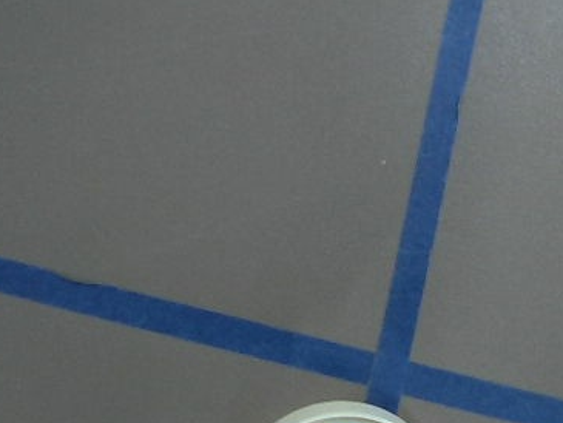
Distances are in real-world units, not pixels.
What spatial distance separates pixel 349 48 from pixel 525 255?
0.08 meters

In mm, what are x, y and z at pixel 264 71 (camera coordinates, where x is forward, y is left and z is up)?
(215, 5, 42)

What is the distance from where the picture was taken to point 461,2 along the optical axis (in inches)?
8.51

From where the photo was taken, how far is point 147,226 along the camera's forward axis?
21.2cm

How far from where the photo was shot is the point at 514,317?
213 millimetres

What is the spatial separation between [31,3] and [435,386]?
167 millimetres

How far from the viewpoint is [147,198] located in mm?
213

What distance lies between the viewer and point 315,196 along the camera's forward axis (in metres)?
0.21

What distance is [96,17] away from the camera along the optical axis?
0.705 ft

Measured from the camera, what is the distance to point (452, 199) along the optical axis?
0.21 meters

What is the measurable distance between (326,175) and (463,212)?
0.04m

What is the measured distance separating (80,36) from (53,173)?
43mm

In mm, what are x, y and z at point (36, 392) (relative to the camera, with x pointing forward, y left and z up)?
(210, 72, -53)

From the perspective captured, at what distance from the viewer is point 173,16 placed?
0.21 metres

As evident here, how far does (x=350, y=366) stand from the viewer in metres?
0.21

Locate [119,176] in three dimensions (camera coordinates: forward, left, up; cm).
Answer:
(21.3, 4.9, 1.0)

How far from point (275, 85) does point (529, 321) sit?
10.3 cm

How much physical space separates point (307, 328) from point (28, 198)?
0.301 ft
